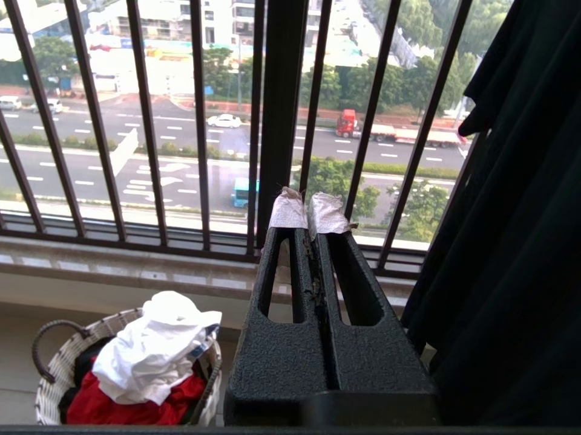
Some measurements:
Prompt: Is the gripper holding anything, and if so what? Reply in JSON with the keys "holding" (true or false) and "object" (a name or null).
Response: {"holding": false, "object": null}

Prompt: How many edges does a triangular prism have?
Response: Nine edges

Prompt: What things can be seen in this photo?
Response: There is a basket of clothes, a railing, dark hanging fabric, a black gripper, and a road with vehicles and trees outside.

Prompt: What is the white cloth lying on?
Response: The white cloth is lying on top of red cloth in the woven basket.

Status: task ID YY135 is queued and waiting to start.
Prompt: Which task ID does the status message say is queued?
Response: The queued task ID is YY135.

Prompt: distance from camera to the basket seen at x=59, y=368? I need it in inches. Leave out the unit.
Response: 33.9

